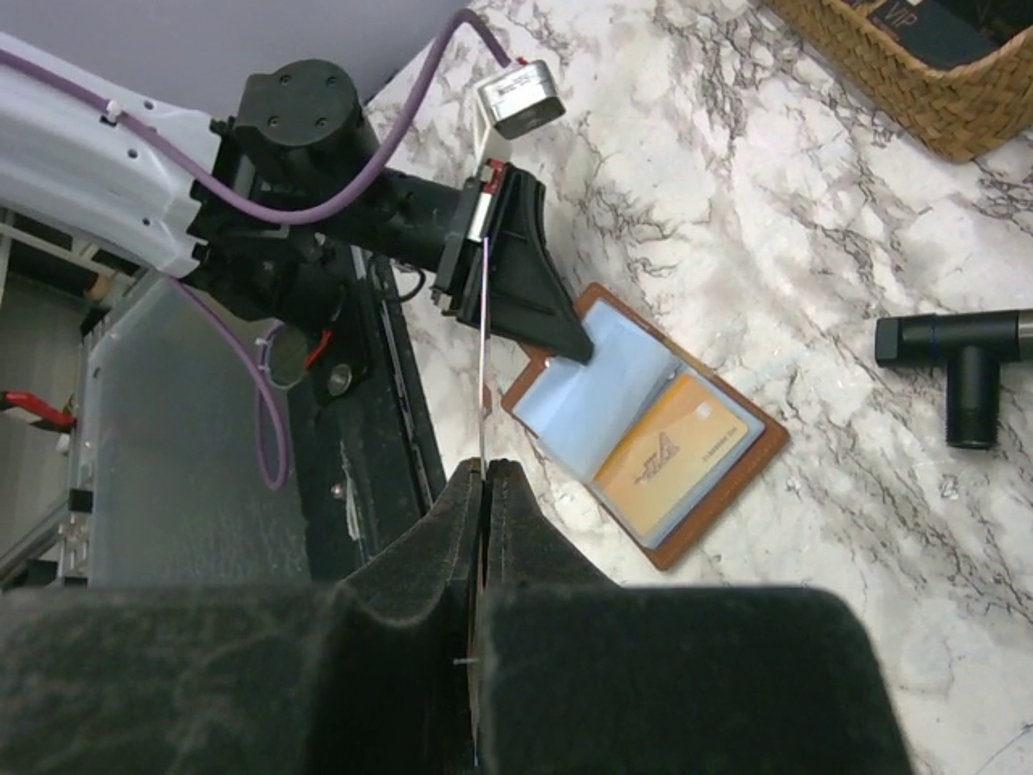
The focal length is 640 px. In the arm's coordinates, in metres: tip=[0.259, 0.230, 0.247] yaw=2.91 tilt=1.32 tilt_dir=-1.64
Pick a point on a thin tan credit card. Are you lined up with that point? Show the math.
Thin tan credit card: at (686, 435)
Where the gripper would land if it went straight down: (756, 571)
Error right in the image ≈ -0.024 m
Error up in the image ≈ 0.076 m
Image right, in the arm's axes = (cos(yaw), sin(yaw)) = (cos(2.91), sin(2.91)) = (-0.973, 0.230)
Image up, in the arm's axes = (-sin(yaw), cos(yaw)) = (-0.230, -0.973)
Move = error right · image right + error up · image up = -0.024 · (-0.973, 0.230) + 0.076 · (-0.230, -0.973) = (0.006, -0.079) m
New position = tip + move = (0.259, 0.230) + (0.006, -0.079) = (0.265, 0.151) m
Length of the move = √(0.006² + (-0.079)²) = 0.079 m
Lined up (within 0.02 m)? 0.079 ≥ 0.02, so no
